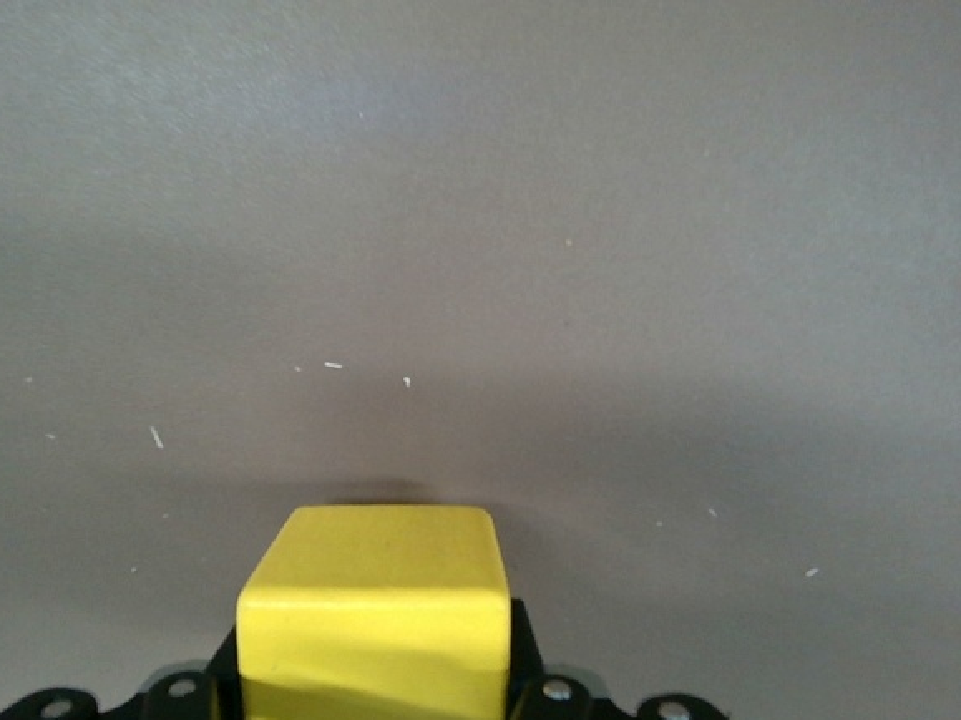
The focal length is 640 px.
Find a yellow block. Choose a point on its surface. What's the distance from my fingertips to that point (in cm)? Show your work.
Where the fingertips would meet: at (391, 634), depth ≈ 16.4 cm
Yellow block: at (375, 606), depth ≈ 11.6 cm
Ahead = object depth - fingertip depth = 11.6 - 16.4 = -4.8 cm
Right of the fingertips ≈ 0.0 cm
Down from the fingertips ≈ -2.2 cm
Straight-line distance = √(ahead² + right² + down²) = √((-4.8)² + 0.0² + (-2.2)²) = 5.3 cm
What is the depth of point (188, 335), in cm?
17.1
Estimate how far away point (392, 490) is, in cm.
18.0
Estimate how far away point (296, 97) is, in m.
0.157
